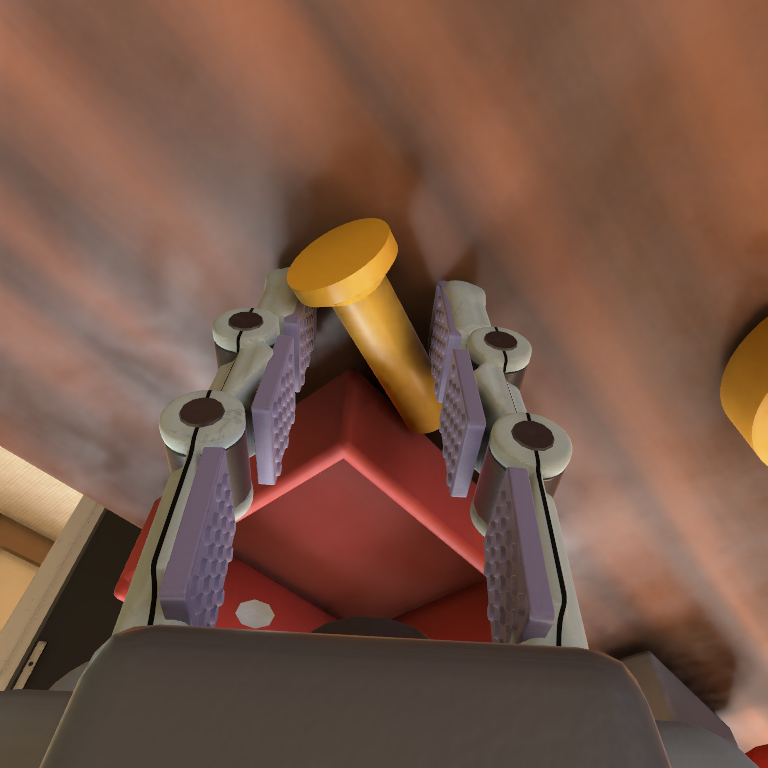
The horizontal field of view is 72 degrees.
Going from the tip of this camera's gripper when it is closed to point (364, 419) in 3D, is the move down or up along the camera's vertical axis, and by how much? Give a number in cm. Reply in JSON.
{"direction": "down", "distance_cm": 2.0}

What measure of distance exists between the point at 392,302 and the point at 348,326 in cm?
1.3

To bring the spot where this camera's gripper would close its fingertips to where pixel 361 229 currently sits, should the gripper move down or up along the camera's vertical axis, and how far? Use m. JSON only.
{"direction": "up", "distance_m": 0.028}

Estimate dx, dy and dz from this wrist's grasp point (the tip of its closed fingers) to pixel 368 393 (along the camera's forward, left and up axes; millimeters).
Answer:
(18, 2, -13)

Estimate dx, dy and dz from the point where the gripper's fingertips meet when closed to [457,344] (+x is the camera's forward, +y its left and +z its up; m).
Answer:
(-0.011, -0.021, -0.001)

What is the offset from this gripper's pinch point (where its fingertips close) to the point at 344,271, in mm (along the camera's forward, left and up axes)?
(-19, 6, 15)

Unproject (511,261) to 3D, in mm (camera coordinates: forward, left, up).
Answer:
(145, -35, 33)

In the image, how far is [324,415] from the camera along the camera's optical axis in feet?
0.490

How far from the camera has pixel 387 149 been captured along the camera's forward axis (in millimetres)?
128

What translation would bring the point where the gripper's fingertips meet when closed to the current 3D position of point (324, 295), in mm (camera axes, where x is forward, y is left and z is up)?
(-18, 11, 10)

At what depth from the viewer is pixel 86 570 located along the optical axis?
2.460 feet

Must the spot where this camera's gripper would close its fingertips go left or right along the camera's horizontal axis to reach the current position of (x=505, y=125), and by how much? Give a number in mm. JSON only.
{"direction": "right", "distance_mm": 32}

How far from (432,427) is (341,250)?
0.200 ft

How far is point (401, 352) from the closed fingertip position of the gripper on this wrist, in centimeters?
0.8

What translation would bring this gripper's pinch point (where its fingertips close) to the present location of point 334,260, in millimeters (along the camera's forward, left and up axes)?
(-13, 9, 19)

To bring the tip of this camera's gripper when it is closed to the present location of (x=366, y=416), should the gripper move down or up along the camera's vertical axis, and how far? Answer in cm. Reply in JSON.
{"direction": "down", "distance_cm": 2.0}

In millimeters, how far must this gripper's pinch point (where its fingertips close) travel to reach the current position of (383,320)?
8

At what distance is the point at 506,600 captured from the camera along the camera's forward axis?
0.264 feet

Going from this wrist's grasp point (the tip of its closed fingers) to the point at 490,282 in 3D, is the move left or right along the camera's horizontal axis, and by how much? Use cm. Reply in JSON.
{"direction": "right", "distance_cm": 3.3}
